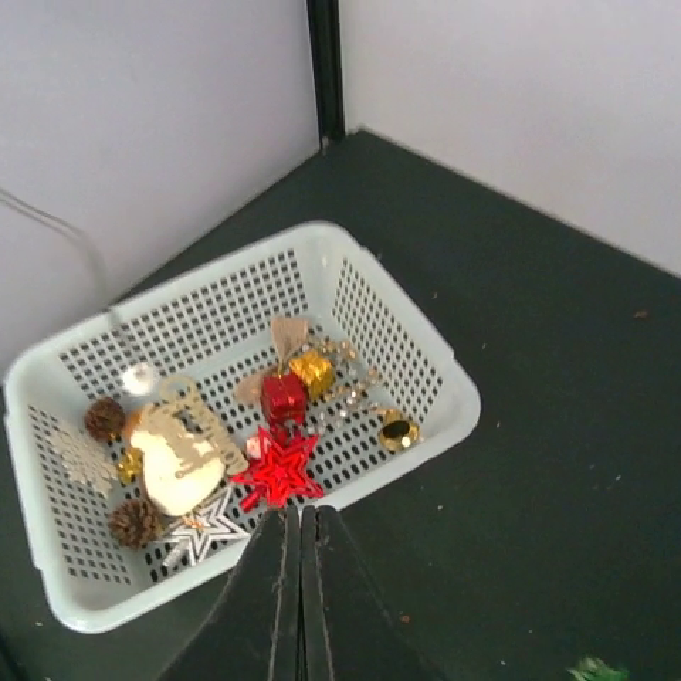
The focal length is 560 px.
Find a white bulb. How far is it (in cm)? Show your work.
Position in the image: (139, 379)
Endpoints: (128, 392), (154, 366)
Size in pixels = √((154 - 128)² + (392 - 366)²) = 37 px
Real size ≈ 3.7 cm
Distance = focal length · real size / size in pixels = 560 · 3.7 / 37 = 56.0 cm
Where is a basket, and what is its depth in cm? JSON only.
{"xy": [199, 327], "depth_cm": 56.6}
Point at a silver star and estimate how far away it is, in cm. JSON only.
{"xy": [206, 525], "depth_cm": 48.8}
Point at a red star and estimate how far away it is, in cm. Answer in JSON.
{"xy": [278, 475], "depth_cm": 49.7}
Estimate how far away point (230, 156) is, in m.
0.746
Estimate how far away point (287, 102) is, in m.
0.769
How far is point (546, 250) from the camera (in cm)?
63.1
